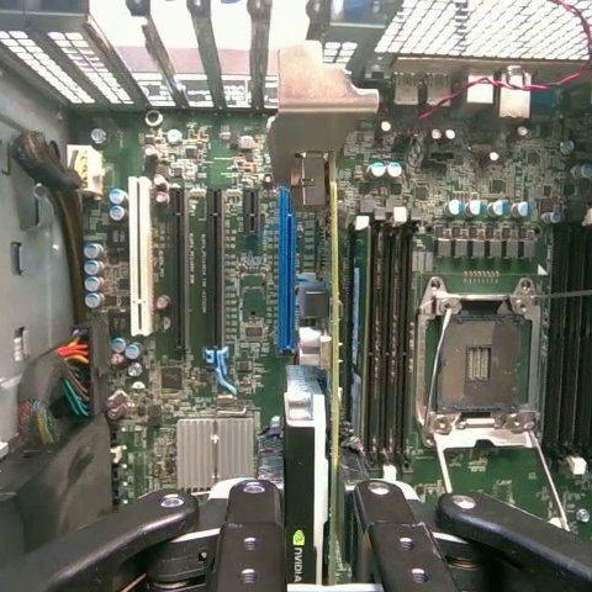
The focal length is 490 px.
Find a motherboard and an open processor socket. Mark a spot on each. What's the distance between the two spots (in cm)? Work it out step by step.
Motherboard: at (225, 310), depth ~ 28.1 cm
Open processor socket: at (481, 363), depth ~ 29.2 cm
Offset in the image plane ~ 15.7 cm
Depth offset = 29.2 - 28.1 = 1.1 cm
Total distance = sqrt(offset in the image plane**2 + depth offset**2) = sqrt(15.7**2 + 1.1**2) = 15.7 cm
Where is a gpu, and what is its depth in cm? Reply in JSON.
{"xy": [306, 437], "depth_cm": 12.7}
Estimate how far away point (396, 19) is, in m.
0.203
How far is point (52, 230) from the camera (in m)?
0.253
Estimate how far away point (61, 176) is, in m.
0.216
